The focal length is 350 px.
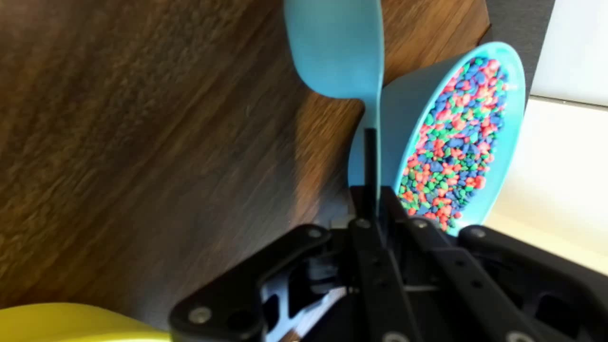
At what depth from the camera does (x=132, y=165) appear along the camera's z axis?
0.161m

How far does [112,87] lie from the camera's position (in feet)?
0.475

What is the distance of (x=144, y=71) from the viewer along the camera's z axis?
0.495 ft

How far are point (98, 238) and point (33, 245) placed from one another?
0.023m

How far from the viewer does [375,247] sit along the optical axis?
10.7 cm

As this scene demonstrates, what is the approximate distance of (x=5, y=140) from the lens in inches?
5.05

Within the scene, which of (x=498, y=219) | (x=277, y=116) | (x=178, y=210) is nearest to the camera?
(x=178, y=210)

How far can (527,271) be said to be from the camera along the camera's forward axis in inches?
4.05

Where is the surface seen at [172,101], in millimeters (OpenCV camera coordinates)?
(-63, -33, 163)

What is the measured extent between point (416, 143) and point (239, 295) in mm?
194

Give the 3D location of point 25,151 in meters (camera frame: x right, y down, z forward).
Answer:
(-0.107, -0.008, 0.133)

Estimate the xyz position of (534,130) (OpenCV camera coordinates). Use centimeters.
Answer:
(96.5, -17.8, 147.9)

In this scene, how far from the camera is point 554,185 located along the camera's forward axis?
4.886 ft

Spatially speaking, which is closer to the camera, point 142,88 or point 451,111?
point 142,88

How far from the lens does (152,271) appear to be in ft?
0.608

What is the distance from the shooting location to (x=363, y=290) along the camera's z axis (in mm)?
85

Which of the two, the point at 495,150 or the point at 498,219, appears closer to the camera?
the point at 495,150

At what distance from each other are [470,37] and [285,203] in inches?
9.35

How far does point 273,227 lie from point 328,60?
4.85 inches

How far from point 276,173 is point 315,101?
0.170 ft

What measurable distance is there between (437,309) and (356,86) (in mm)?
98

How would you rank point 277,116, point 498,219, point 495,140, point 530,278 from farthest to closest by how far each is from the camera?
point 498,219 > point 495,140 > point 277,116 > point 530,278

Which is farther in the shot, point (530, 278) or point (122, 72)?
point (122, 72)
